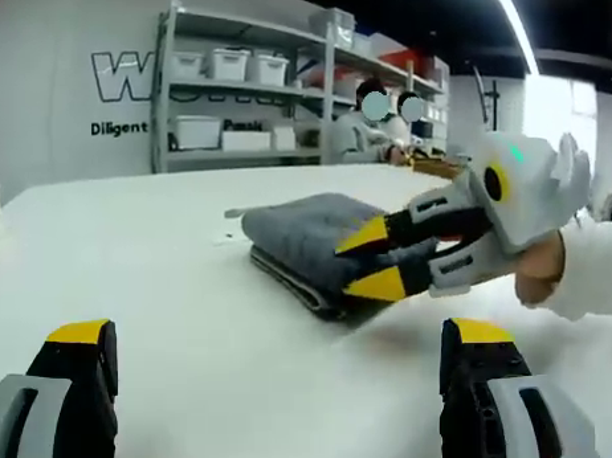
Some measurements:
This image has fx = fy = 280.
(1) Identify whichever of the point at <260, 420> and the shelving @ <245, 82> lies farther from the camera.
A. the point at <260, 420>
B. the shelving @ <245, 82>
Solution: B
